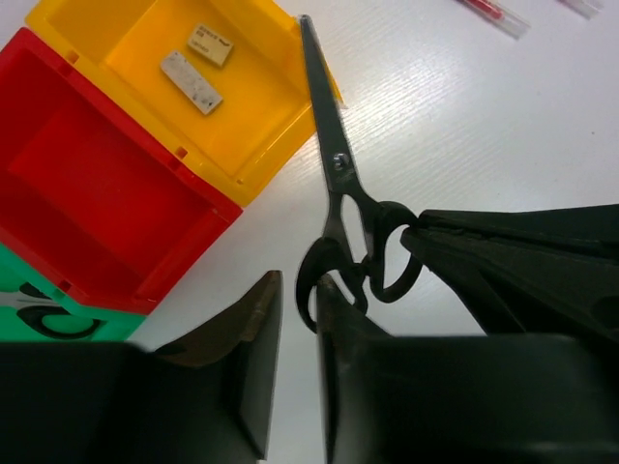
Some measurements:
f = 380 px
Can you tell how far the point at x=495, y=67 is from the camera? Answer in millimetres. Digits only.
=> 344
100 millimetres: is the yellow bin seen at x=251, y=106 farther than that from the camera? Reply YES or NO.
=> YES
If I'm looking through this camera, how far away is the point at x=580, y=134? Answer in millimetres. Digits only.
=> 363
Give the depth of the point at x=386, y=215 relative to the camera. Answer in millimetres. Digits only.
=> 134
